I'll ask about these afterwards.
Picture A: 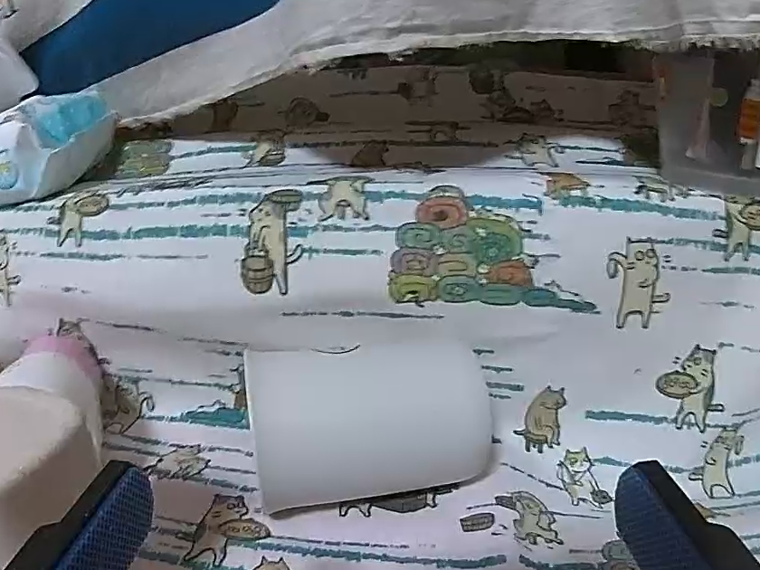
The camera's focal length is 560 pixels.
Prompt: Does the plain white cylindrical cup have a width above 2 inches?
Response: yep

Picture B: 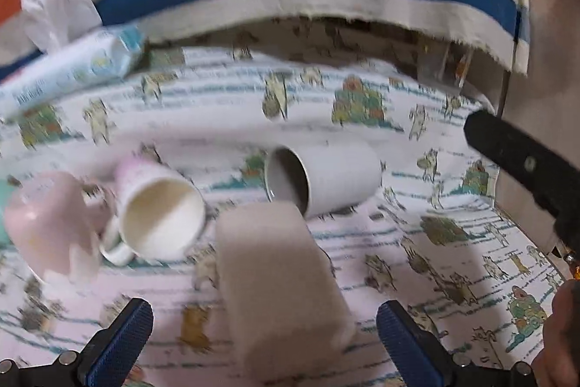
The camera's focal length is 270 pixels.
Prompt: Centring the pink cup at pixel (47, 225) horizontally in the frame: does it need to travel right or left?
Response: right

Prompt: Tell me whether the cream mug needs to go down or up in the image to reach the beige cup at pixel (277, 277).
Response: down

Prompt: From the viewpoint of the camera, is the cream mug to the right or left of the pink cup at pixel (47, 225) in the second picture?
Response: right

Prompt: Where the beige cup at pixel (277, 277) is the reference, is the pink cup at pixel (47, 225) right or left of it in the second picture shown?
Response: left

